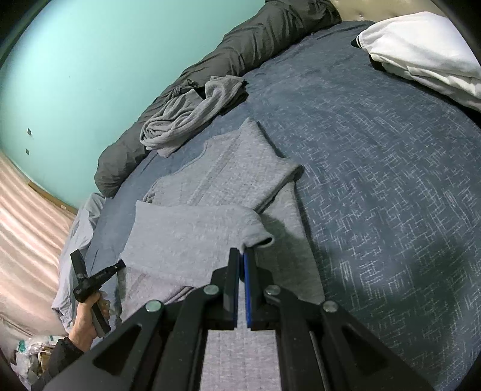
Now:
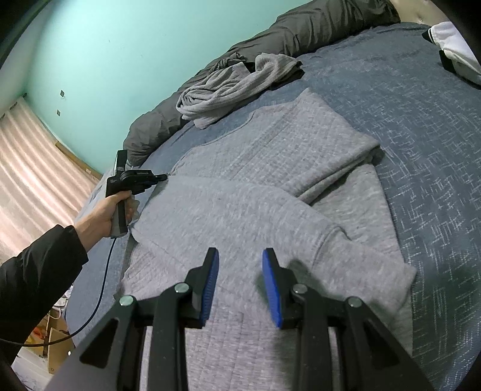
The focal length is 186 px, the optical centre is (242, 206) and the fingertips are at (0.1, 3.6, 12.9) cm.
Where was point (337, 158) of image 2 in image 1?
[267, 182]
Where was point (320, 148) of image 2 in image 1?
[255, 174]
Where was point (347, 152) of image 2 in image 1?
[274, 178]
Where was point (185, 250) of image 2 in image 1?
[179, 265]
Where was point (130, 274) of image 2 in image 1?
[131, 295]
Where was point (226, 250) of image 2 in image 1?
[210, 255]
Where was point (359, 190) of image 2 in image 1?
[280, 204]
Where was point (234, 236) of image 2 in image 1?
[212, 245]
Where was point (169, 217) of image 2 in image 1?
[154, 242]
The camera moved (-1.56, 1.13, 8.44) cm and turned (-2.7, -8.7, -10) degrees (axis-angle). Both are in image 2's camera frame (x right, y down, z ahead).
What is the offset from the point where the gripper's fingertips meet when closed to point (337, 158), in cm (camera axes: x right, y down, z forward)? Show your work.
Same point in image 1: (267, 182)
Lens distortion: too large to triangulate
Depth ≈ 15.3 cm
Right of the camera ≈ 8.9 cm
Down from the camera ≈ -4.5 cm
Offset = (right, down, depth) − fingertips = (8.9, -4.5, 15.3) − (0.1, 3.6, 12.9) = (8.8, -8.1, 2.4) cm
Between the fingers? no
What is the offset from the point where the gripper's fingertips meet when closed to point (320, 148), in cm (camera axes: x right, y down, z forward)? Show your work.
Same point in image 1: (255, 174)
Lens distortion: too large to triangulate
Depth ≈ 17.9 cm
Right of the camera ≈ 8.3 cm
Down from the camera ≈ -6.1 cm
Offset = (right, down, depth) − fingertips = (8.3, -6.1, 17.9) − (0.1, 3.6, 12.9) = (8.2, -9.7, 5.0) cm
Between the fingers? no
